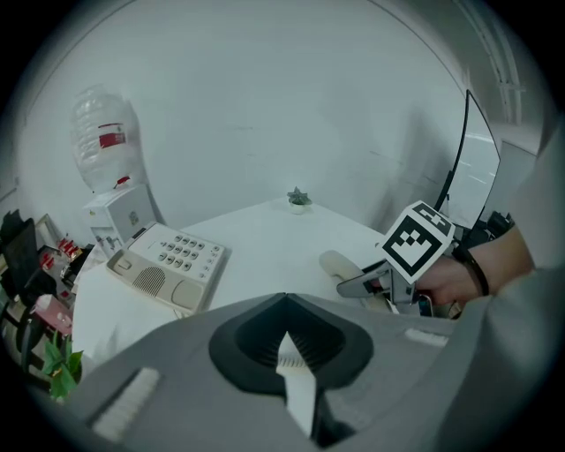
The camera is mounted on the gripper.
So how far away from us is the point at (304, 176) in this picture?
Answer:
around 65.2 cm
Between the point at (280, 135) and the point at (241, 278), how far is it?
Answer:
around 59.5 cm
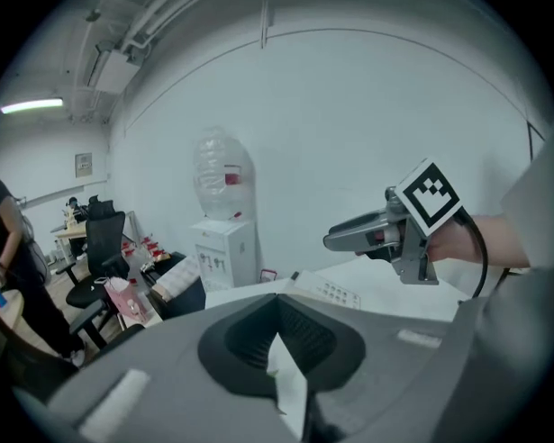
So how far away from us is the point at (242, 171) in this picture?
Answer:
around 75.7 cm
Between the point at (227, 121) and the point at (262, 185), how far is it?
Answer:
around 52.2 cm
